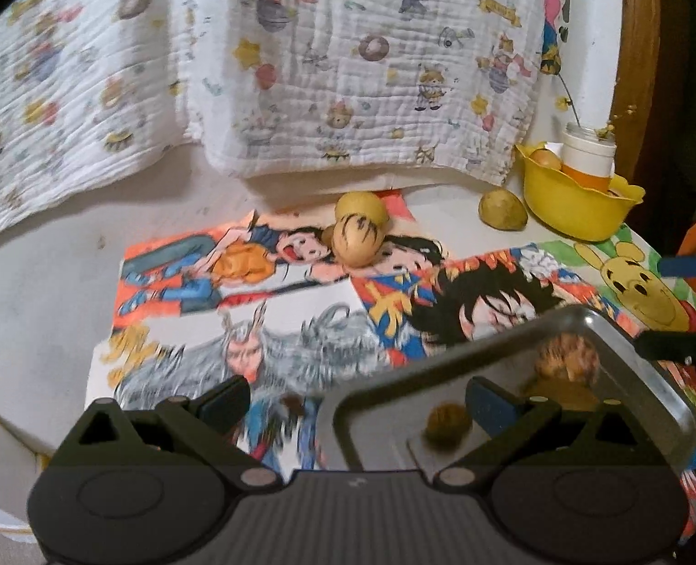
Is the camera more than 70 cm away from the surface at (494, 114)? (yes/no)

No.

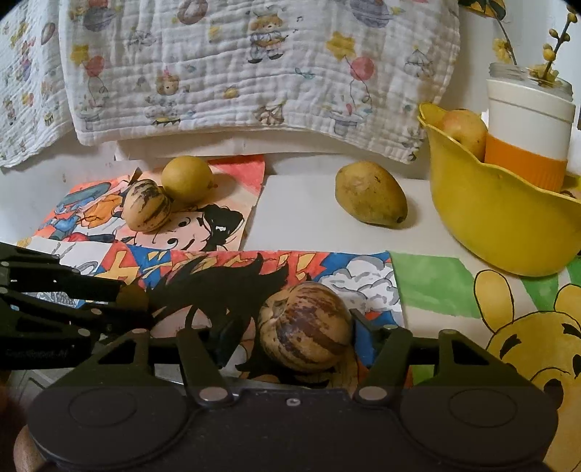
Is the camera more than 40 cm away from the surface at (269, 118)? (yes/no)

No.

